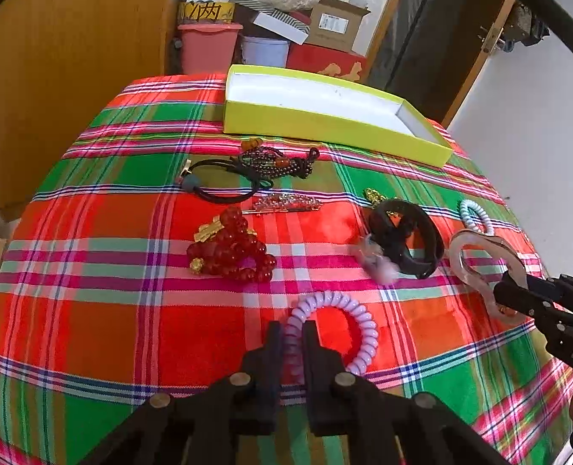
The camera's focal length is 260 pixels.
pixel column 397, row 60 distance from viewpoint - 1.433 metres
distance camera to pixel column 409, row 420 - 0.056 metres
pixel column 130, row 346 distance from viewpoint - 0.104 metres
